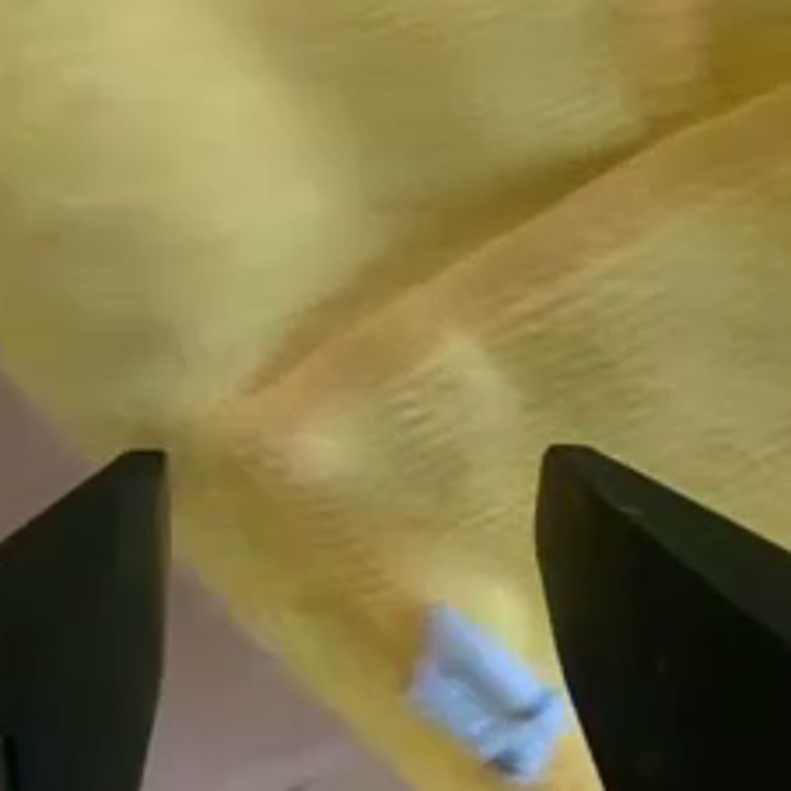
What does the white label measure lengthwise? ~2.0 centimetres
